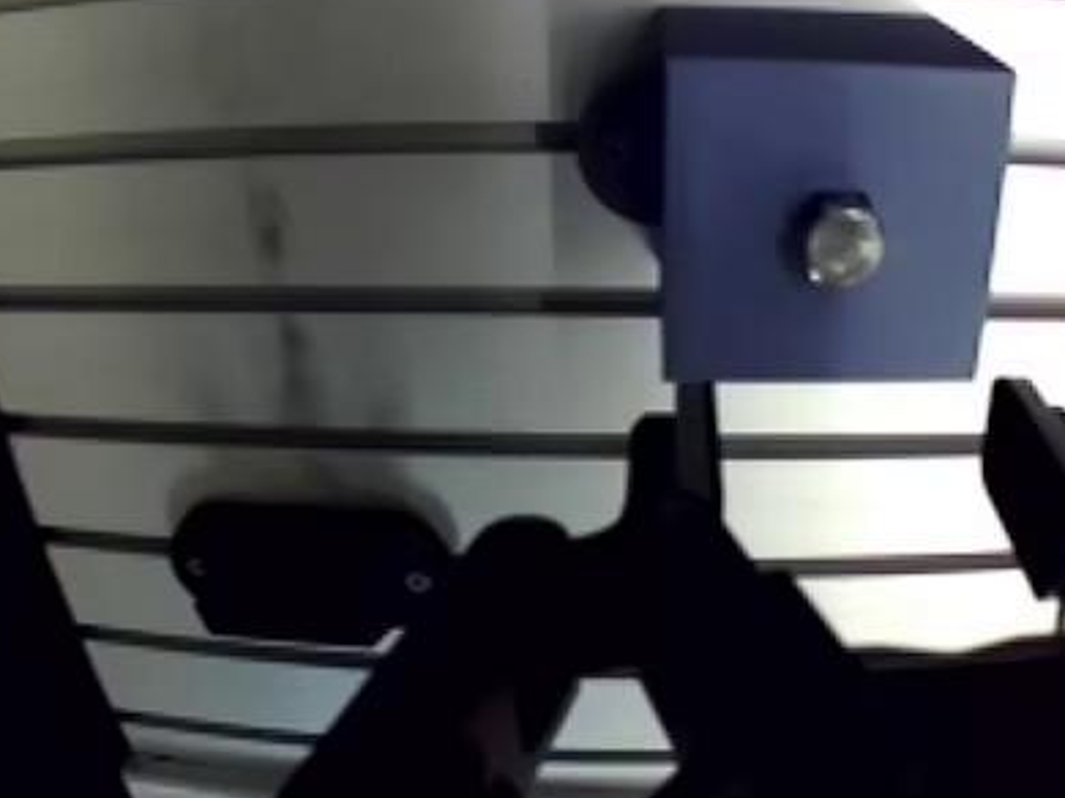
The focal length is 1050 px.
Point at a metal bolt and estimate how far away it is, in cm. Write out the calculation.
Location: (847, 244)
Endpoints: (843, 195), (843, 288)
Span in the image = 288 − 195 = 93 px
Actual span ≈ 2.0 cm
Depth = focal length × actual span ÷ span in the image = 1050 × 2.0 ÷ 93 = 22.6 cm
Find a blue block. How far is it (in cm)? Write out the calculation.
Location: (820, 102)
Endpoints: (666, 195), (999, 192)
Span in the image = √((999 − 666)² + (195 − 192)²) = 333 px
Actual span ≈ 7.3 cm
Depth = focal length × actual span ÷ span in the image = 1050 × 7.3 ÷ 333 = 23.0 cm
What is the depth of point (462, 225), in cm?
29.6
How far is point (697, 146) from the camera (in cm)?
21.6
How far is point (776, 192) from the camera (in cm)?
22.0
